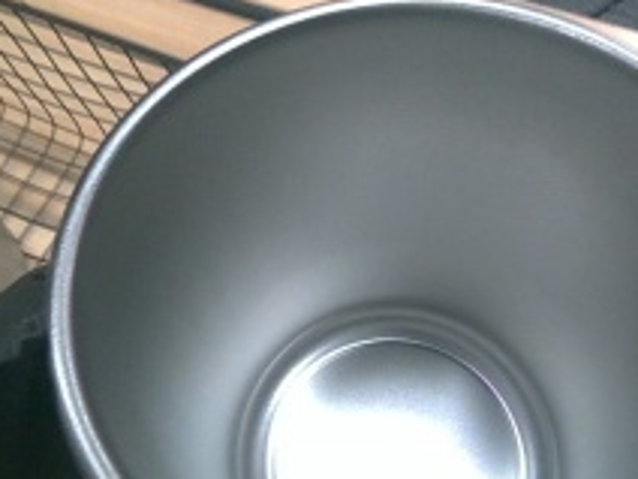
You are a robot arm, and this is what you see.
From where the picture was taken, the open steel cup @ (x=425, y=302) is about 11.5 centimeters away.
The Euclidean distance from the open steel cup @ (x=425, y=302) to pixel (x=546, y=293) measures 2.3 centimeters.
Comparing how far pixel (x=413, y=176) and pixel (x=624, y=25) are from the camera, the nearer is pixel (x=413, y=176).
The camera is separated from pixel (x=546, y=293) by 10.0 centimeters.
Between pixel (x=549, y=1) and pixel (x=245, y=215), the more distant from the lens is pixel (x=549, y=1).
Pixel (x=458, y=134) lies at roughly 9.5 centimeters from the camera.
